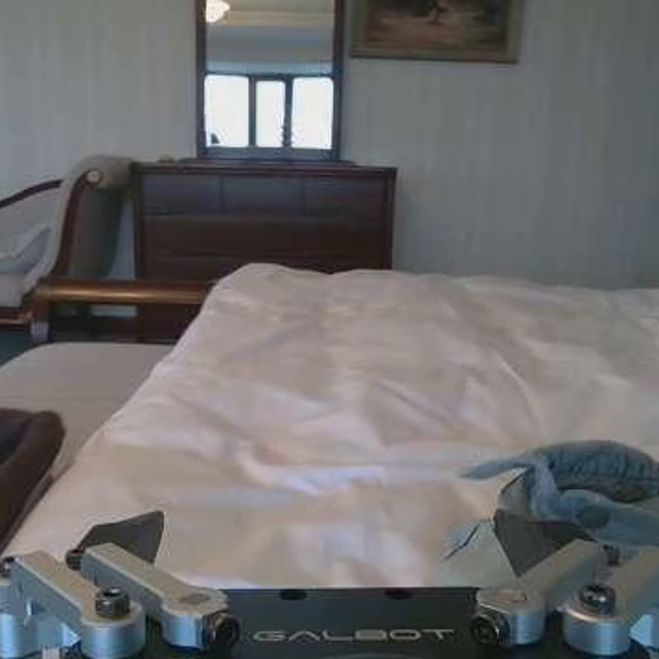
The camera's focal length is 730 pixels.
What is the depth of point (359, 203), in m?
3.182
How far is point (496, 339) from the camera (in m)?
1.078
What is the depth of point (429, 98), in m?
3.524
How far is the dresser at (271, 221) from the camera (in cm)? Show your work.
Real size ≈ 113.7 cm
Opposite edges: (135, 221), (393, 221)
Size in the image = 393 - 135 = 258 px
Distance from the camera = focal length * real size / size in the image = 730 * 113.7 / 258 = 321.7 cm
